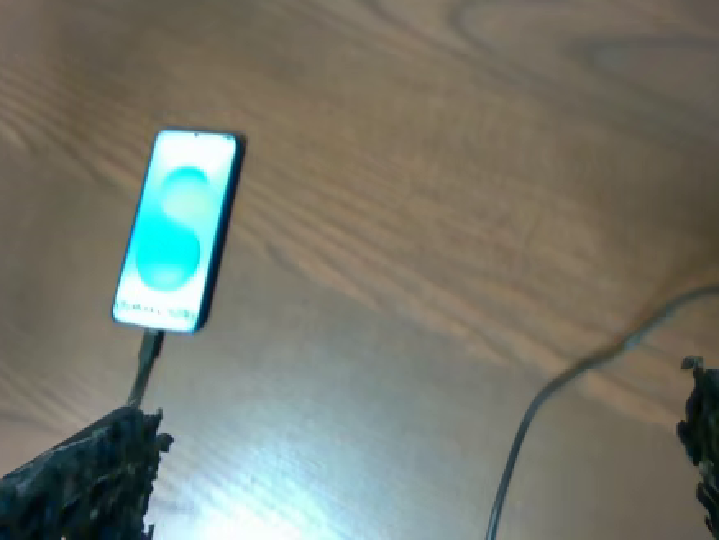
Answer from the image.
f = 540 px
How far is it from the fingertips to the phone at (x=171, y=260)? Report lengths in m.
0.356 m
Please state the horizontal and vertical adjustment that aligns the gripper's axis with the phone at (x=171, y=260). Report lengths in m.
0.175 m to the left / 0.110 m down
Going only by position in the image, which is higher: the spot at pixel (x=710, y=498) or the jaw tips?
the jaw tips
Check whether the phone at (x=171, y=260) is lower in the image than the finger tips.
no
